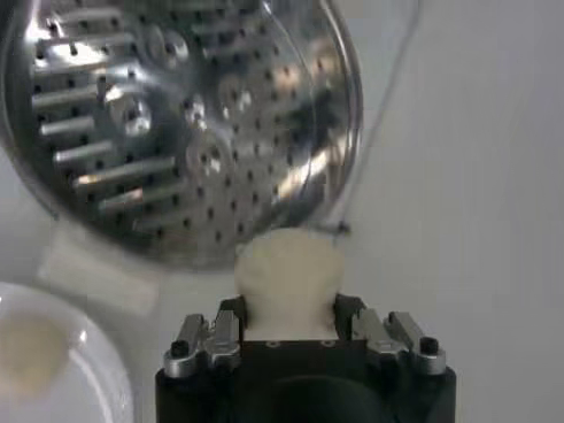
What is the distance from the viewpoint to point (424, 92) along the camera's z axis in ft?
2.190

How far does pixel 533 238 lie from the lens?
776mm

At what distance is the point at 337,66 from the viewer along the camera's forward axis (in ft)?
1.202

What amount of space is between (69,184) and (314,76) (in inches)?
9.79

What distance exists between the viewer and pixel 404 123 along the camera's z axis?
2.118ft

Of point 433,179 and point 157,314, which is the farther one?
point 433,179

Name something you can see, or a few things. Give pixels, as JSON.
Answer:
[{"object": "baozi", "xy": [288, 279]}]

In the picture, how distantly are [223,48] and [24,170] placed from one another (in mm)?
206

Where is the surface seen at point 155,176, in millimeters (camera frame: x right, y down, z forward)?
(-110, -30, 330)

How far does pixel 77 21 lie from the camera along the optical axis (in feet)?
1.002

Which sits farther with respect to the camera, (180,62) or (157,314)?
(157,314)

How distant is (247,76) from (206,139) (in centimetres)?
7.9

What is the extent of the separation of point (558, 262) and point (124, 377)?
855 mm

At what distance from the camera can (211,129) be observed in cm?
35.7

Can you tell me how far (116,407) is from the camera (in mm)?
414

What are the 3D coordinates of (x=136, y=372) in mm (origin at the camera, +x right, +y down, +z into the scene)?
(-174, 192, 445)

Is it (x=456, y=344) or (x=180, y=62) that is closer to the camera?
(x=180, y=62)

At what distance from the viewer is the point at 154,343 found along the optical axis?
18.00 inches
